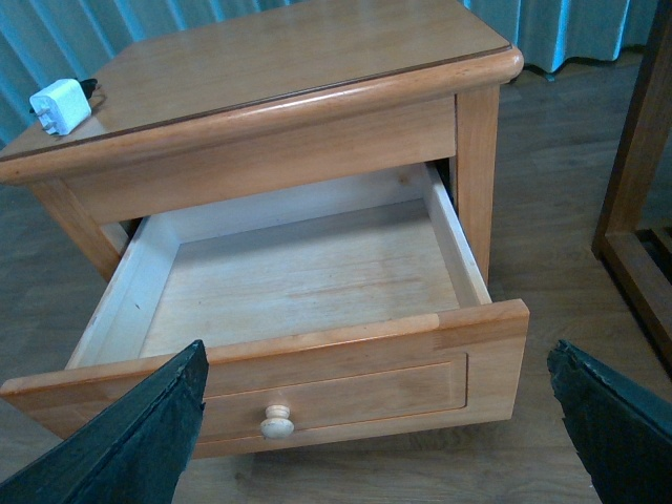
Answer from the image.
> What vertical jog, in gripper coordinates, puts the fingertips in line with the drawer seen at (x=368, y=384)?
Move 162 mm down.
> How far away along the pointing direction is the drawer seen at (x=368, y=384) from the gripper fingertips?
140 mm along the approach axis.
